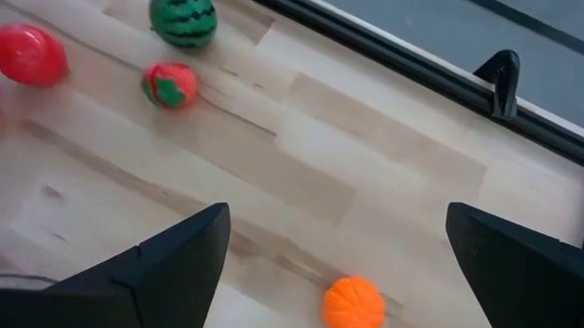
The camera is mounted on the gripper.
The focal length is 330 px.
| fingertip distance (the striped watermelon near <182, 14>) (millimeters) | 279 |
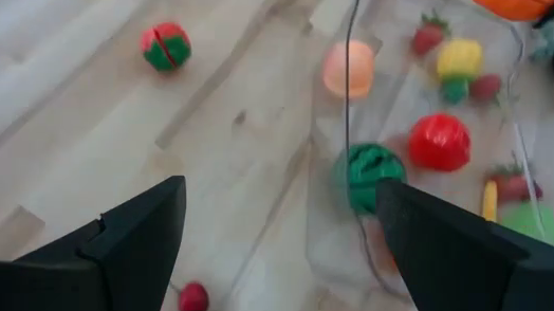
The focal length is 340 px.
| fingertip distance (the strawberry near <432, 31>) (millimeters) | 389 |
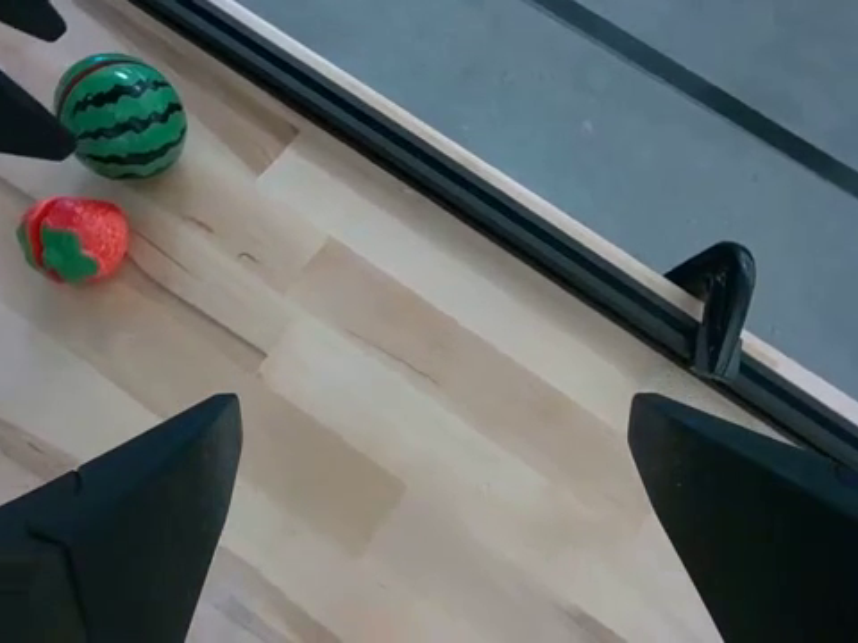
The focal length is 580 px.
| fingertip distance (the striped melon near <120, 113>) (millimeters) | 257 |
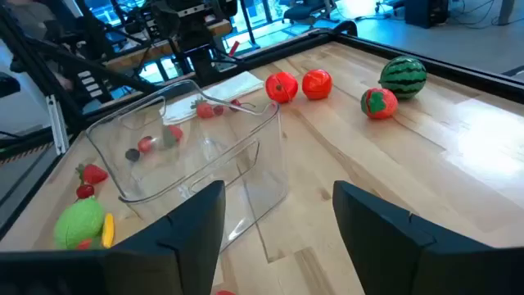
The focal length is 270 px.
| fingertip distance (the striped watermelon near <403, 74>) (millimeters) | 357 |
